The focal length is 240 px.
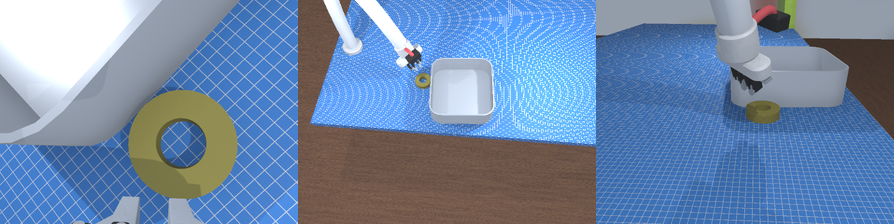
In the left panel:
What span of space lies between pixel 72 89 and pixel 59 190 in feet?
0.372

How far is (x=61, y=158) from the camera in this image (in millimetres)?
190

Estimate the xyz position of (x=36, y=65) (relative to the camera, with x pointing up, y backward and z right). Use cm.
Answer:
(3.8, -20.4, -9.3)

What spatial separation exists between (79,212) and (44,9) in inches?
6.62

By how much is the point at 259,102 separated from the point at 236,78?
2.3cm

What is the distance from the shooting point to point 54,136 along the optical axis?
0.122m

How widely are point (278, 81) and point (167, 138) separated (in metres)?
0.085

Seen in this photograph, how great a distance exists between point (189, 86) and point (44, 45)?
4.92 inches

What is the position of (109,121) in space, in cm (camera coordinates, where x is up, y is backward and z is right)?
(-0.6, -15.1, -2.5)

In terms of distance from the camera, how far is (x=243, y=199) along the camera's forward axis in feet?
0.516

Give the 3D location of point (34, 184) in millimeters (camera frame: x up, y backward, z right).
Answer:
(-57, -192, -90)

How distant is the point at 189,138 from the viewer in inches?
6.73

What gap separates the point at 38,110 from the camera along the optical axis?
197 mm

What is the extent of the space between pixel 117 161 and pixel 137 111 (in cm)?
4.0

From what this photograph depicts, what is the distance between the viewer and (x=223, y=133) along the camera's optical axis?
0.486ft

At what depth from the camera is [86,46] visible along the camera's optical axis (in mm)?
196

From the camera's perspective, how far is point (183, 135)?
17.2 centimetres

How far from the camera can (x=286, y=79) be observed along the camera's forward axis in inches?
6.41
